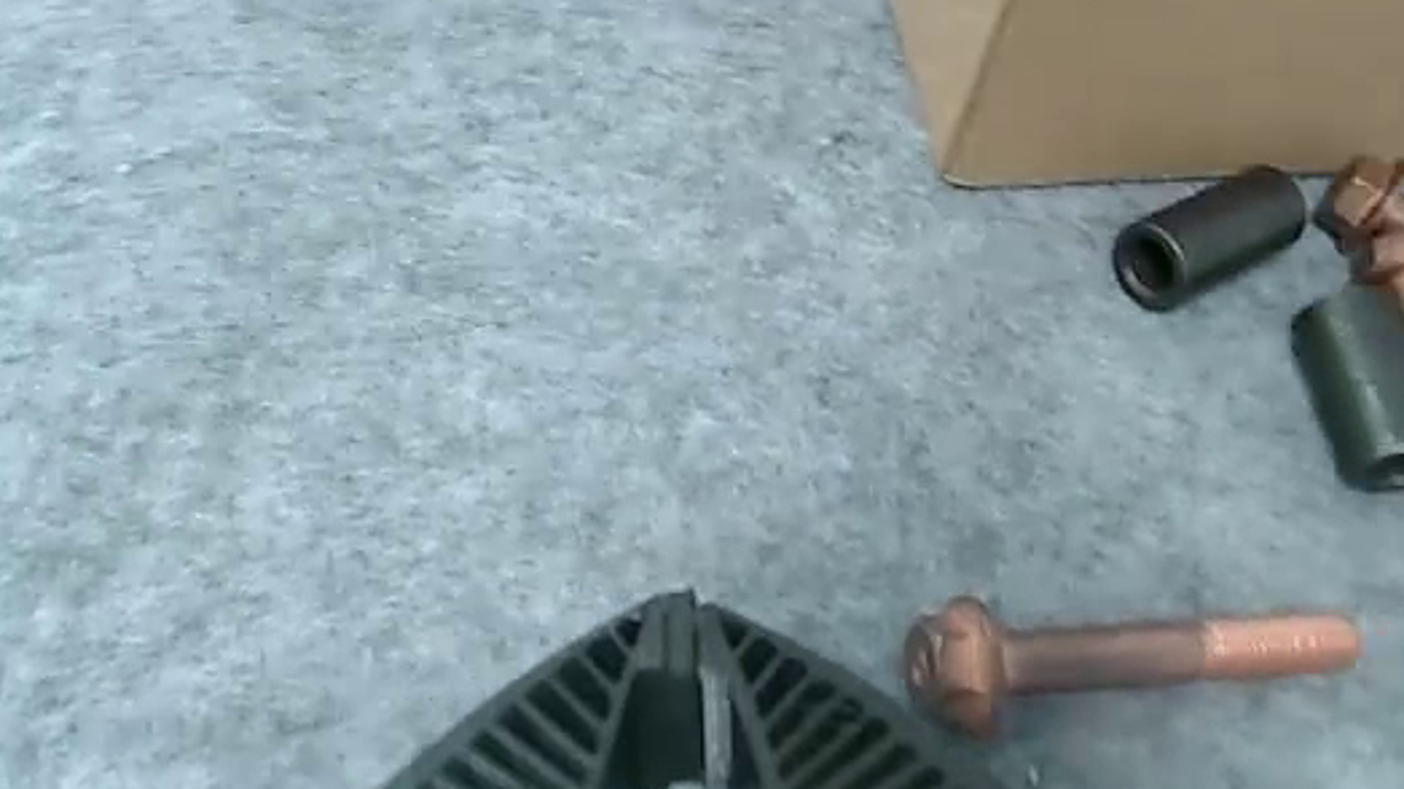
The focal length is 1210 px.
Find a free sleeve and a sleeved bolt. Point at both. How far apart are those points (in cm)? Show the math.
Free sleeve: pixel (1212, 234), depth ≈ 22.5 cm
Sleeved bolt: pixel (1389, 390), depth ≈ 21.2 cm
Offset across the image ≈ 3.9 cm
Depth offset = 22.5 - 21.2 = 1.3 cm
Distance = √(offset across the image² + depth offset²) = √(3.9² + 1.3²) = 4.1 cm
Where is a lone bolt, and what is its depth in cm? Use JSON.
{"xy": [1126, 658], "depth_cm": 18.5}
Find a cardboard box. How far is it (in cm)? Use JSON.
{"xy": [1260, 20], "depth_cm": 21.5}
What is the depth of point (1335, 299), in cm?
22.2
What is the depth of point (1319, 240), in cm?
24.9
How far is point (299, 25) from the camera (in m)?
0.239
